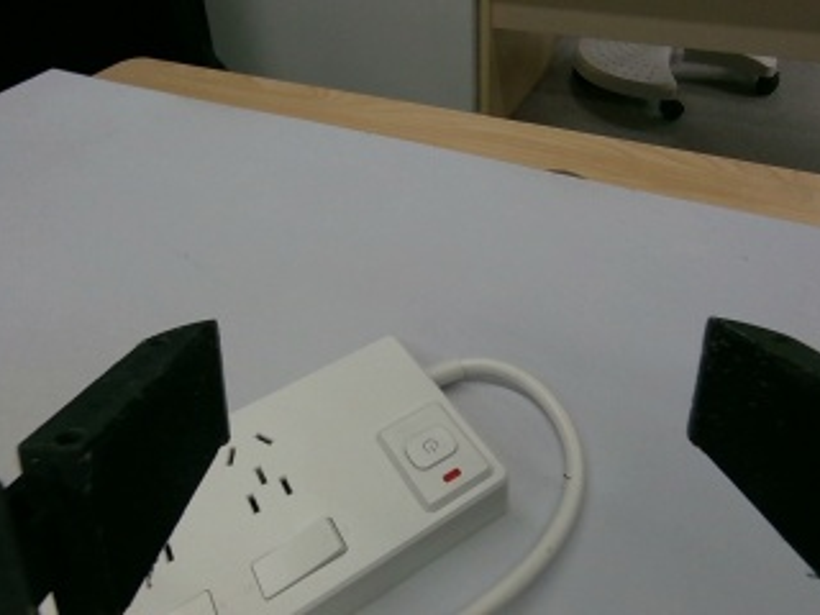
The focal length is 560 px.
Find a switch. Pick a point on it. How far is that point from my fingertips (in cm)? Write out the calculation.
Where the fingertips would meet: at (453, 339), depth ≈ 11.2 cm
Switch: at (313, 547), depth ≈ 18.3 cm
Forward = object depth - fingertip depth = 18.3 - 11.2 = 7.1 cm
Right of the fingertips ≈ -4.0 cm
Down from the fingertips ≈ 7.2 cm
Total distance = √(forward² + right² + down²) = √(7.1² + (-4.0)² + 7.2²) = 10.9 cm
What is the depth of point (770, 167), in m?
0.388
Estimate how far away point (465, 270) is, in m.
0.311
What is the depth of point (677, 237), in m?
0.317
